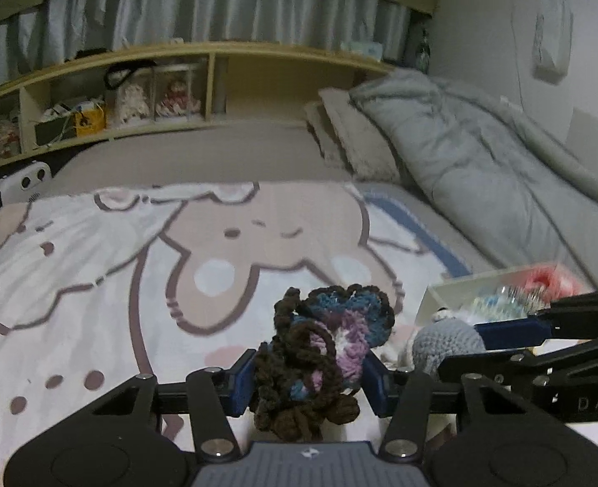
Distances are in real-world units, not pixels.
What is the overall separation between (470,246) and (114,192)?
66.2 centimetres

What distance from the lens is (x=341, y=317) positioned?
142 mm

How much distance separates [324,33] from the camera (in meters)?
1.164

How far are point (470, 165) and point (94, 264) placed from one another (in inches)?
28.48

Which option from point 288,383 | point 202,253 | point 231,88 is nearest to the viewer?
point 288,383

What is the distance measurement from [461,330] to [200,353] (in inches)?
8.09

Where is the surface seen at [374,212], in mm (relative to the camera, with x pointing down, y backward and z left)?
(-52, -508, -126)

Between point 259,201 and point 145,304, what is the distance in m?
0.276

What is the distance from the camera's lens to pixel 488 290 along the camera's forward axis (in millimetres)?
331

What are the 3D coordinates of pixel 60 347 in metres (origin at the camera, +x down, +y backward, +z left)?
(0.088, -0.216, 0.227)

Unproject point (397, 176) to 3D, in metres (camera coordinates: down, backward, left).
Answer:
(-0.181, -0.773, -0.256)

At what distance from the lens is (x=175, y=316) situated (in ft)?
0.911

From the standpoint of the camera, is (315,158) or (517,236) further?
(315,158)

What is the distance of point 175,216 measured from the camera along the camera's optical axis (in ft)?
1.460

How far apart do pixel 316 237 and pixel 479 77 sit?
3.907ft

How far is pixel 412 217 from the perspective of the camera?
54.1cm

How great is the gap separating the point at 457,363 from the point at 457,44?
1534 millimetres

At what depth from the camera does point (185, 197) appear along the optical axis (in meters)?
0.497

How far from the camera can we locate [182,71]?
2.980ft

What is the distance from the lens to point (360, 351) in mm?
131

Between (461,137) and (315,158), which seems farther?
(315,158)

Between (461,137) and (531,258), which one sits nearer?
(531,258)

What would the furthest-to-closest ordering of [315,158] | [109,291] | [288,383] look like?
1. [315,158]
2. [109,291]
3. [288,383]
